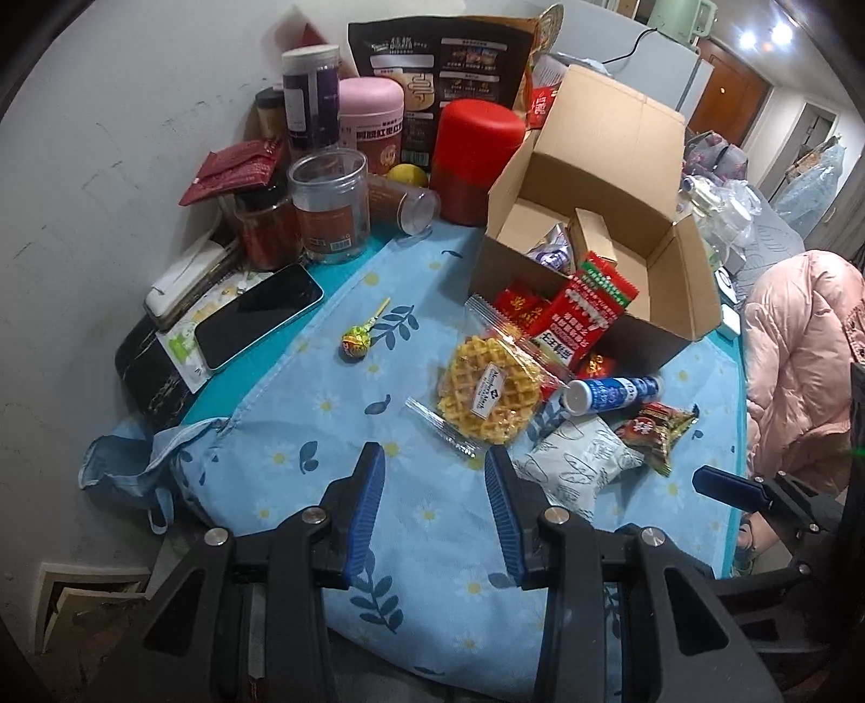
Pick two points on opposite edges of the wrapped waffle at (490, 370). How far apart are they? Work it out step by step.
Real size ≈ 10.9 cm
Endpoints: (438, 431), (522, 335)
Size in pixels = √((522 − 438)² + (431 − 335)²) = 128 px
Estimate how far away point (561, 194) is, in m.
0.416
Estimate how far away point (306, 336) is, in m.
0.298
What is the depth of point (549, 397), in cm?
27.5
